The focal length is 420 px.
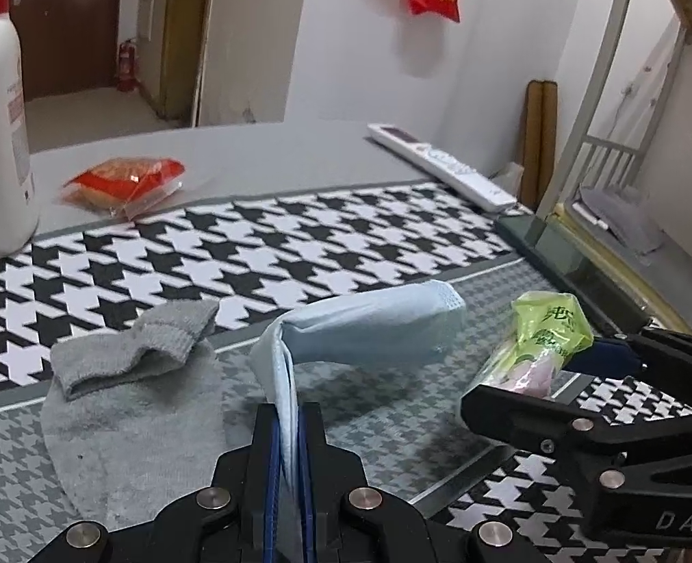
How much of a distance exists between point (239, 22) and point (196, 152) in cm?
139.0

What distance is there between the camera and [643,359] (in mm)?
162

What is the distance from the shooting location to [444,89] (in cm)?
158.0

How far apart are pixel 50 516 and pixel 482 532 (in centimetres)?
14.3

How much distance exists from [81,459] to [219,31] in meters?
1.882

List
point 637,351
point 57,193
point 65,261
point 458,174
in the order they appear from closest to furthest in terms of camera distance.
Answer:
point 637,351, point 65,261, point 57,193, point 458,174

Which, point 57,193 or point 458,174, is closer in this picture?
point 57,193

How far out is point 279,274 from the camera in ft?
0.807

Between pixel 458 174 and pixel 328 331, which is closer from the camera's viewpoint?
pixel 328 331

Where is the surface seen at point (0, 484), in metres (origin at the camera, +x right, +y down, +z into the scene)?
(-0.130, 0.078, 0.107)

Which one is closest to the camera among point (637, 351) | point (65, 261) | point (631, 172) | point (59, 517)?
point (59, 517)

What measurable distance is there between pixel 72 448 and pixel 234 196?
22.2 centimetres

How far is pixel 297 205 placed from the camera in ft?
1.043

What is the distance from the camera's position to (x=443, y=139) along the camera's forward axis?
1.757m

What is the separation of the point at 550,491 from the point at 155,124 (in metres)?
2.784

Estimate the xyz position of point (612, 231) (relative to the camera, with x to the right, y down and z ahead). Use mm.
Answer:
(948, -187, 1265)

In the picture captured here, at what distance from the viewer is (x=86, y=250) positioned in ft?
0.728

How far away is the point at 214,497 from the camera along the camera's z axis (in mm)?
74

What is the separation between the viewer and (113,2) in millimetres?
2485

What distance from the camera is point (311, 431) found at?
102 millimetres

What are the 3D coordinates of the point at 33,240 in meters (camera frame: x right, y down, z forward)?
(-0.200, -0.030, 0.218)

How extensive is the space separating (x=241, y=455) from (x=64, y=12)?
12.398 ft

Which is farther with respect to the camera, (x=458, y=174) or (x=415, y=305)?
(x=458, y=174)
